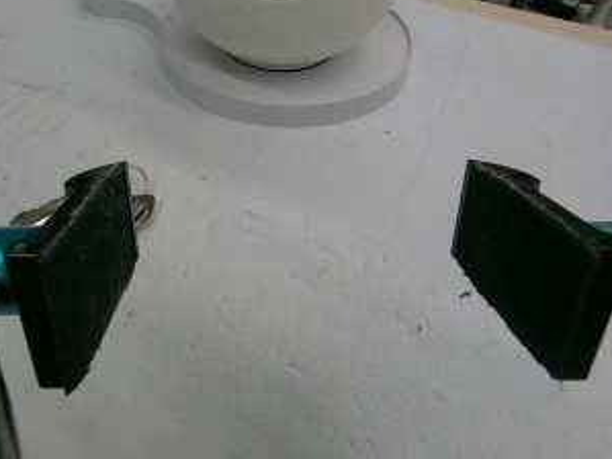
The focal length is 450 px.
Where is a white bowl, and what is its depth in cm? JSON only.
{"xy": [285, 15], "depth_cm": 21.2}
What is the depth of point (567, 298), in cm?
7.6
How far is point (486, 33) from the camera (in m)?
0.326
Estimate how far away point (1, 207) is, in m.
0.211
